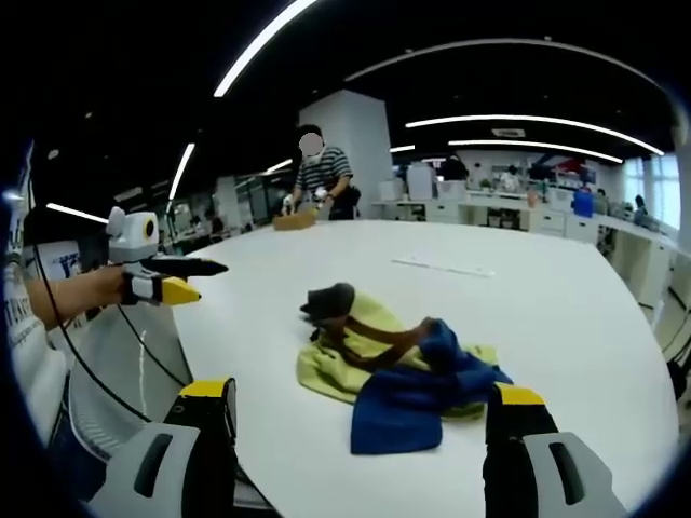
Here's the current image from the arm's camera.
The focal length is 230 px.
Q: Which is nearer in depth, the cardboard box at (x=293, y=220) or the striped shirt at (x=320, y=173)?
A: the cardboard box
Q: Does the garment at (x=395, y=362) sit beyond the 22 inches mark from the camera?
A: no
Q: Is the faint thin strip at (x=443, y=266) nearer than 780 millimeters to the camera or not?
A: yes
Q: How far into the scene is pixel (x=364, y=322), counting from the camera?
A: approximately 33.2 centimeters
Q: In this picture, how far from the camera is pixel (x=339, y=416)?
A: approximately 21.3 centimeters
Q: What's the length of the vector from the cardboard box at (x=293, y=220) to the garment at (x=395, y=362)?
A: approximately 138.1 centimeters
